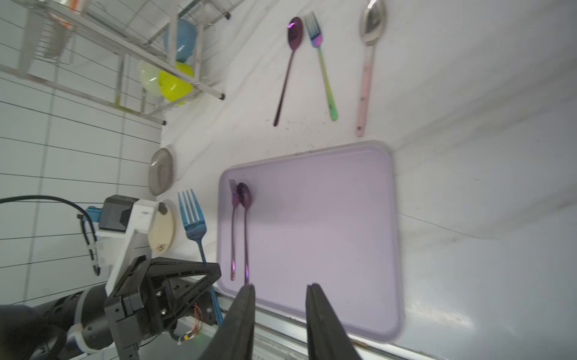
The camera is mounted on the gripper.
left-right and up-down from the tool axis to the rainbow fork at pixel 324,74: Right 0.077 metres / up 0.085 metres.
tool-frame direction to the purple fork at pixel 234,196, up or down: Down.
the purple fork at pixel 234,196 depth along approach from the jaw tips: 0.350 metres.
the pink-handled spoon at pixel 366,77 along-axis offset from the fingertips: 0.318 metres.
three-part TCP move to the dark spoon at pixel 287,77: Right 0.006 metres / up 0.078 metres / forward 0.426 metres.
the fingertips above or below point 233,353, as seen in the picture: Above.
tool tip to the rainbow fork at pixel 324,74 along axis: 0.373 metres.
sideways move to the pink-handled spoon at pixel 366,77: Right 0.138 metres.
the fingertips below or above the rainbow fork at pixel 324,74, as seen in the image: Below.
